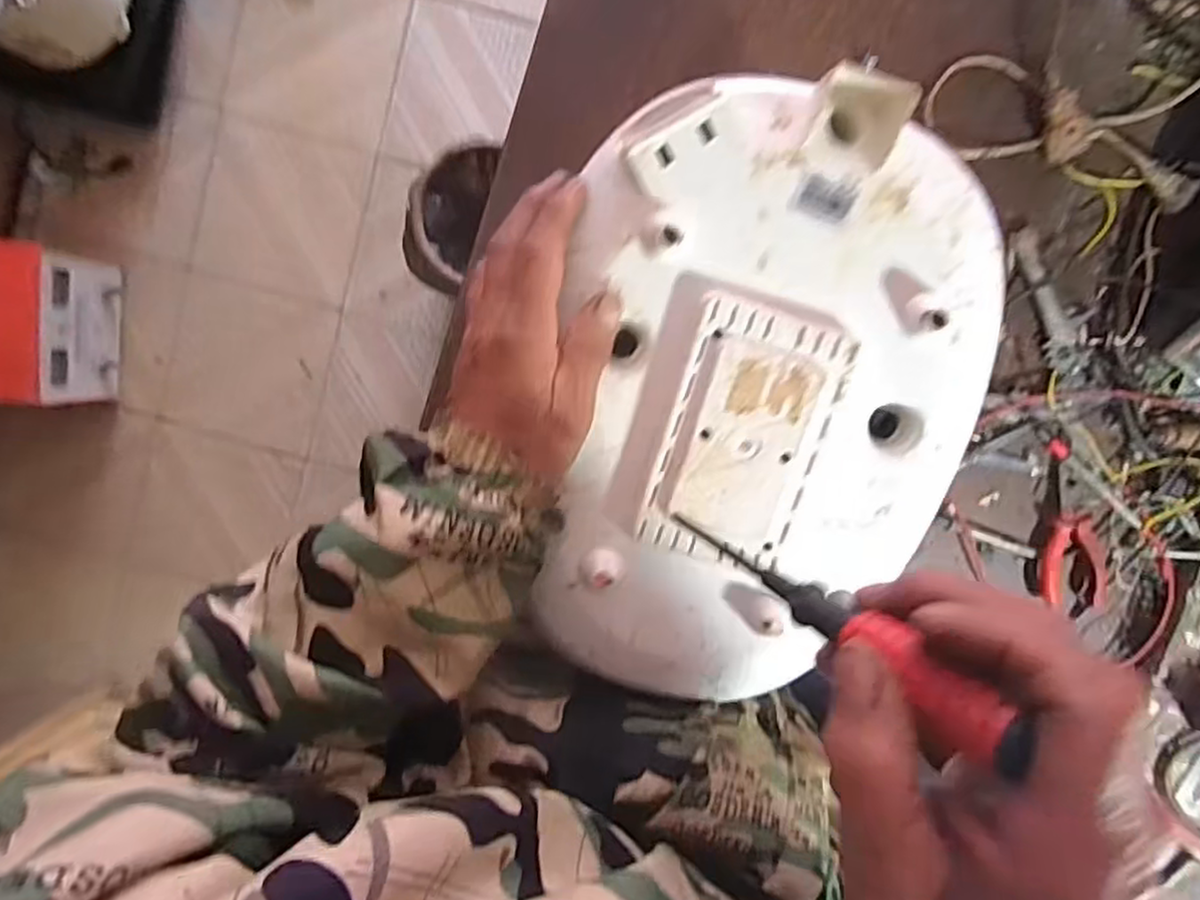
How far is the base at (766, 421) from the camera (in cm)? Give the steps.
Opposite edges: (766, 74), (766, 694)
Actual size ≈ 32.7 cm
Apparent size = 694 - 74 = 620 px
Focal length ≈ 700 px
Depth = focal length * actual size / apparent size = 700 * 32.7 / 620 = 36.9 cm
